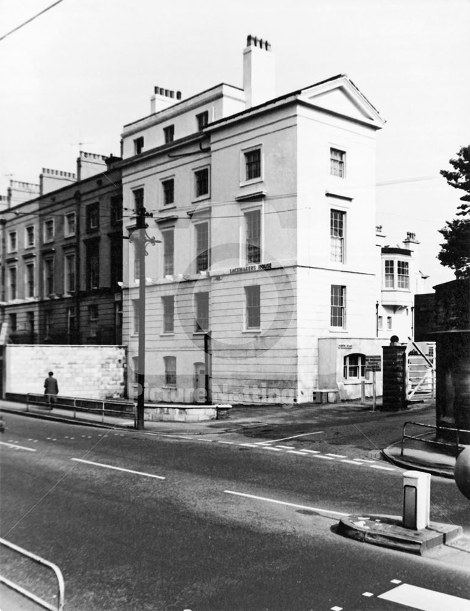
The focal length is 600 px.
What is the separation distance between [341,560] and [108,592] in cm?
314

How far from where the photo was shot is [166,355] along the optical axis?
35719 mm

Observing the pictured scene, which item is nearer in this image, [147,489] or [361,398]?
[147,489]

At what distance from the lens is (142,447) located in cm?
1877

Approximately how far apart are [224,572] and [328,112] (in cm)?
2868

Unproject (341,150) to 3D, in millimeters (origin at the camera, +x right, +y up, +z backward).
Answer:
(5917, 8630, -33250)

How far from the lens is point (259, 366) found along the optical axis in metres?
32.8

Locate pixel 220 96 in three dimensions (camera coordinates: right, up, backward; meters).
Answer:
(-0.85, 12.42, -35.56)

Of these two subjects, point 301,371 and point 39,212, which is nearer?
point 39,212

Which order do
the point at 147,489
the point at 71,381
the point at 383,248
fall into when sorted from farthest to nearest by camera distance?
the point at 383,248
the point at 71,381
the point at 147,489

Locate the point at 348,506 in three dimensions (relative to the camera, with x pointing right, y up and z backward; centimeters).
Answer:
(214, -377, -1124)

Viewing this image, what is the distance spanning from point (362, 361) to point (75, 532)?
2548 centimetres

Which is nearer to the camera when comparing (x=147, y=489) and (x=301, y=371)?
(x=147, y=489)

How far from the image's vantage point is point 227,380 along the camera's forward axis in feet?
113

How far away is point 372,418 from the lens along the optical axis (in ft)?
81.8

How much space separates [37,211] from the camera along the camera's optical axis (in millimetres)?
18422

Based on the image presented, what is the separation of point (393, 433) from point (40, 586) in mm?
15519

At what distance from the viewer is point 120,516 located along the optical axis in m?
10.4

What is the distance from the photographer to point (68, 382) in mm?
38719

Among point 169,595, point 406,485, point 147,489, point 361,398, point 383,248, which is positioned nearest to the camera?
point 169,595

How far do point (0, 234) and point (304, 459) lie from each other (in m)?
10.3

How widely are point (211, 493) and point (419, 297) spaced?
1242 cm

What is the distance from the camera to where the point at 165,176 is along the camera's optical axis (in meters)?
36.9
